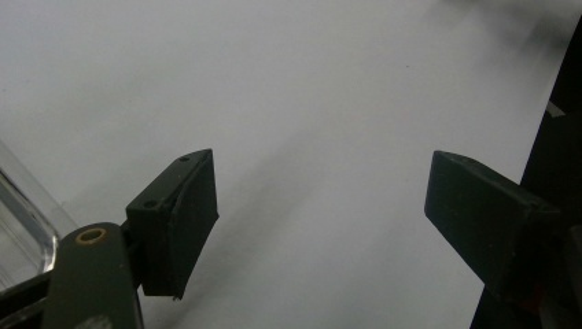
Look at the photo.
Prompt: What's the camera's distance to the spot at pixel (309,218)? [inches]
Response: 6.2

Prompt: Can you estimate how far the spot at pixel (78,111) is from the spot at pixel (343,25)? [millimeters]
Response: 185

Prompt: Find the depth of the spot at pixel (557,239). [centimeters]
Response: 6.7

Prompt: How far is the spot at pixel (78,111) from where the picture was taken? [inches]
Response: 5.7

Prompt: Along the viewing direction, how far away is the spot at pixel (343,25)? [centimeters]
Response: 22.7

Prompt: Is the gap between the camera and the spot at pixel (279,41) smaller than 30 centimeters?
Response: Yes.

